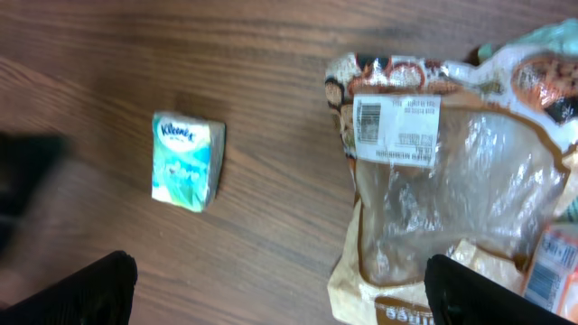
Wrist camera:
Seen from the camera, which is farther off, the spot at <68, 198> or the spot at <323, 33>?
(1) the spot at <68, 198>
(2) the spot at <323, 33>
1
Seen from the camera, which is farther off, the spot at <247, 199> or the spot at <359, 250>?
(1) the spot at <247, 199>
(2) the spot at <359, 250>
1
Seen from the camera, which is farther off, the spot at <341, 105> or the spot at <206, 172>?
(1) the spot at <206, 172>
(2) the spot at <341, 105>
1
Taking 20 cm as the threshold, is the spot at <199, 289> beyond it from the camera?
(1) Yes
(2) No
1
